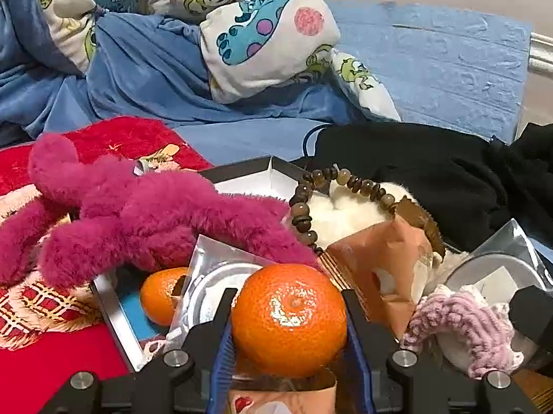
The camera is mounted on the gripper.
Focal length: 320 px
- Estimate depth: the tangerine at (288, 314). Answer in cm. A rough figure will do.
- Maybe 9 cm.
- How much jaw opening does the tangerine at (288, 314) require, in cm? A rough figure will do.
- roughly 4 cm
